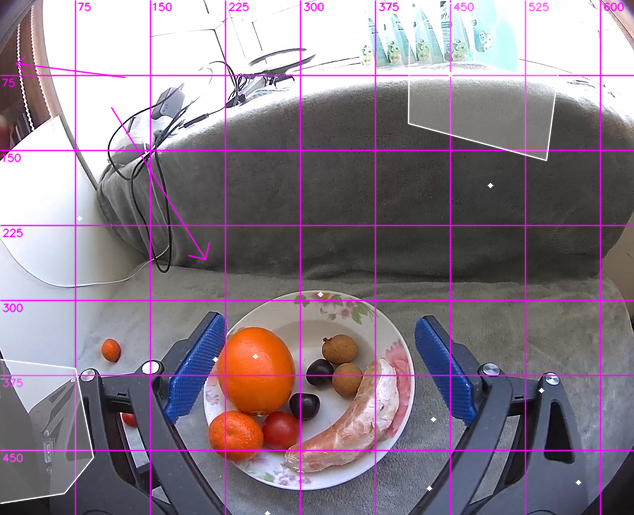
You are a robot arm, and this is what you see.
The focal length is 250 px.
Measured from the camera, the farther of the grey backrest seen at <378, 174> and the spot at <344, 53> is the spot at <344, 53>.
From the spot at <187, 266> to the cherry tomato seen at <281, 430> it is 35cm.
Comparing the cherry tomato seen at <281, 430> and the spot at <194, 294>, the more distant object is the spot at <194, 294>.
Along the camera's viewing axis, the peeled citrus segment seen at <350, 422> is 13cm out.
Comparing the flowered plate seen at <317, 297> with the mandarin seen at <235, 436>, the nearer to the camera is the mandarin.
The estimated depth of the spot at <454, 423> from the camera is 14cm.
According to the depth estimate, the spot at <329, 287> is 28cm from the camera.
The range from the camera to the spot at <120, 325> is 32cm.
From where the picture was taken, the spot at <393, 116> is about 16cm away.
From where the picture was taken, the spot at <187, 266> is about 41cm away.
